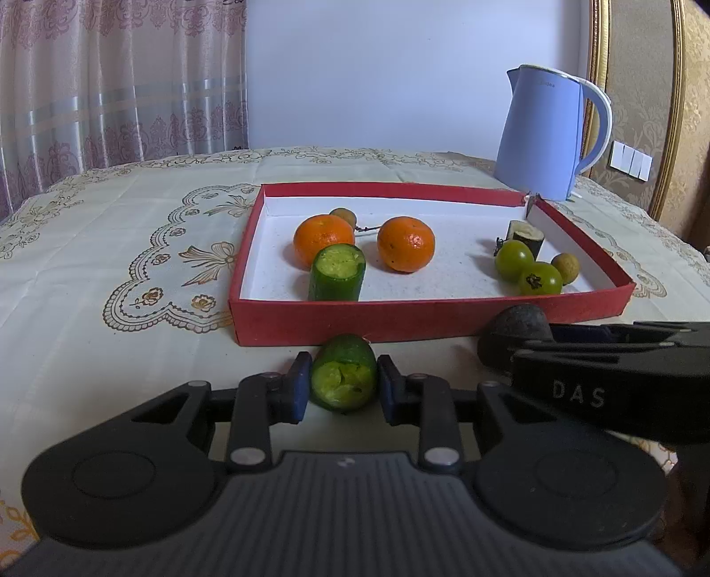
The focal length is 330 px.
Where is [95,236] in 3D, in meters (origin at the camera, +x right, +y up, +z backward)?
(-0.277, 0.050, -0.286)

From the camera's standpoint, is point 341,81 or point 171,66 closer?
point 171,66

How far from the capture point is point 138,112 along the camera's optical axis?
2.389 ft

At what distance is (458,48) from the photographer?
2.834ft

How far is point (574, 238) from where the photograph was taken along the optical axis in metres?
0.289

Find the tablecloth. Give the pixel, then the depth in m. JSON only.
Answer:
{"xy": [111, 249], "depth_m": 0.267}

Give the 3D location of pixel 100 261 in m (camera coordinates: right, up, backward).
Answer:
(-0.230, 0.019, -0.248)

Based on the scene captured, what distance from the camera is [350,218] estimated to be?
0.927ft

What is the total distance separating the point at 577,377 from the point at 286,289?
0.191m

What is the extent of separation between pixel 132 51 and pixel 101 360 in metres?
0.945

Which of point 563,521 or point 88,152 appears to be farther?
point 88,152

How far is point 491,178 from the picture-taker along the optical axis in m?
0.535

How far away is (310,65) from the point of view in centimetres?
103.3

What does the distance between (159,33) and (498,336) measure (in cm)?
112.1

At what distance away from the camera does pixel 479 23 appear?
0.779 metres

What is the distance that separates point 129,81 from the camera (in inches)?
25.70

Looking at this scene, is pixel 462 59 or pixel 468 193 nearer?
pixel 468 193

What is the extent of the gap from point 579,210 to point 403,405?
0.560 meters
